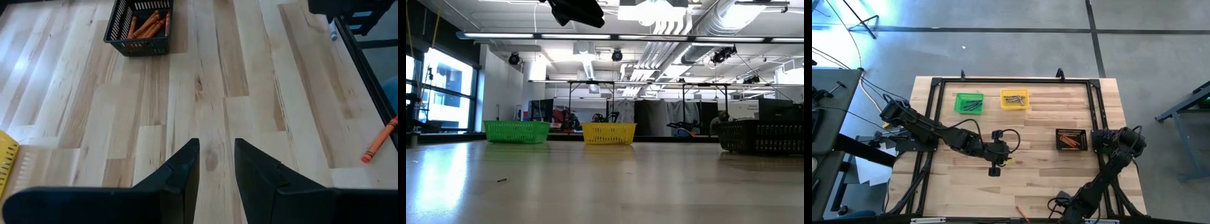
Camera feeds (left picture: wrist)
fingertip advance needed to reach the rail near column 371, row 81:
0.223 meters
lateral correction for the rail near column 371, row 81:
right: 0.264 meters
